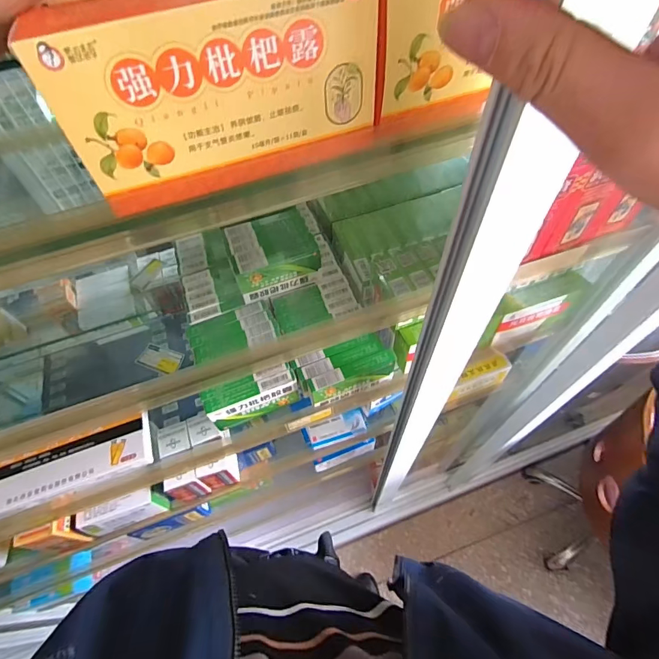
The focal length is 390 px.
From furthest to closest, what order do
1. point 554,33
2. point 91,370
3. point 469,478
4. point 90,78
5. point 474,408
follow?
1. point 469,478
2. point 474,408
3. point 91,370
4. point 90,78
5. point 554,33

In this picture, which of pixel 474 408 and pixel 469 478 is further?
pixel 469 478

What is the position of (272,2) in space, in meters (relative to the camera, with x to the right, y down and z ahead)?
(-0.025, -0.145, 0.163)

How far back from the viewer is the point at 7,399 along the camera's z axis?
40.14 inches

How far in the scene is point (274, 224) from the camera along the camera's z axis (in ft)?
1.903

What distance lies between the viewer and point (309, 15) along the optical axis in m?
0.171

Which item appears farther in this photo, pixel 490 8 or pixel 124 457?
pixel 124 457

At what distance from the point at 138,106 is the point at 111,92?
12 millimetres

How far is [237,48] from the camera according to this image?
17.1 centimetres

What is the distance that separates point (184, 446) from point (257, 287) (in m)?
0.304

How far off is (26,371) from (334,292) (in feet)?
3.112

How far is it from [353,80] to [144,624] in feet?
1.002

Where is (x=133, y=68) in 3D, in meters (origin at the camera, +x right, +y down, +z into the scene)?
(-0.087, -0.117, 0.164)

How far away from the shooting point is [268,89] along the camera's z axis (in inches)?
7.48

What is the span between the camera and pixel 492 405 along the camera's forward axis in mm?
1036

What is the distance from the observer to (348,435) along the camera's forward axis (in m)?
0.741

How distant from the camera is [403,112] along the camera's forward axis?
23.5 cm

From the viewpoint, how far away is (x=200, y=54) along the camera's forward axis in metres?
0.168

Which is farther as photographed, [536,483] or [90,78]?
[536,483]

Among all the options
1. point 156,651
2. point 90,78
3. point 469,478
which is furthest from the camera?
point 469,478

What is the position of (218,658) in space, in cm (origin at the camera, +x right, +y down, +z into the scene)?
(-5.5, 15.9, 20.3)

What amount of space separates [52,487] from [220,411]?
23.9 centimetres

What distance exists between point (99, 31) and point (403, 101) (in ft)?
0.524
